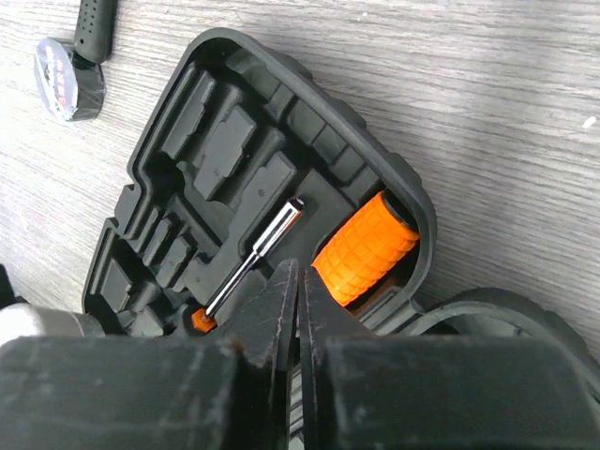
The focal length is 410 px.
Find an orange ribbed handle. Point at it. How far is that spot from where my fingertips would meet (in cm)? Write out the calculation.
Where the fingertips would meet: pixel (296, 272), depth ≈ 14.9 cm
Orange ribbed handle: pixel (373, 241), depth ≈ 15.4 cm
Ahead = object depth - fingertip depth = 15.4 - 14.9 = 0.5 cm
Right of the fingertips ≈ 2.9 cm
Down from the fingertips ≈ -1.1 cm
Straight-line distance = √(ahead² + right² + down²) = √(0.5² + 2.9² + (-1.1)²) = 3.1 cm
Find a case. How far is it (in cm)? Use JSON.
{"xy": [251, 142], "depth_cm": 18.4}
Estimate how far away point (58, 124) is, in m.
0.312
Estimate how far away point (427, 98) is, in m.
0.161
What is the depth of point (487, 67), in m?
0.147
